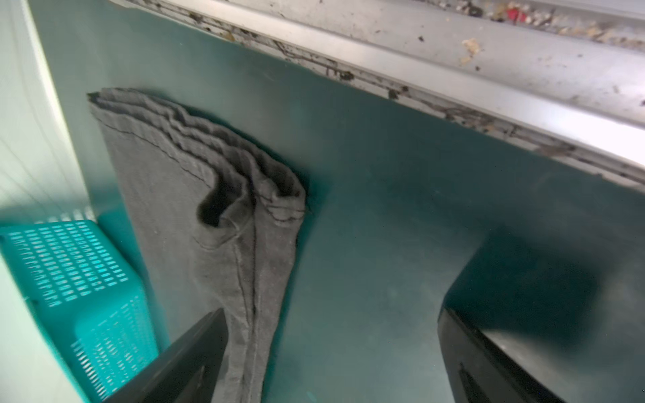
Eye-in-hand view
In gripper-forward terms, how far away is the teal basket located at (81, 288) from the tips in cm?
15.9
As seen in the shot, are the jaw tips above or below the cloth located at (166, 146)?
below
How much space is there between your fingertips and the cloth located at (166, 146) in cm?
15.5
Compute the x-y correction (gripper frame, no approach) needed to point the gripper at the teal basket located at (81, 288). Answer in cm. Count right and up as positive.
(-33.4, -15.3)
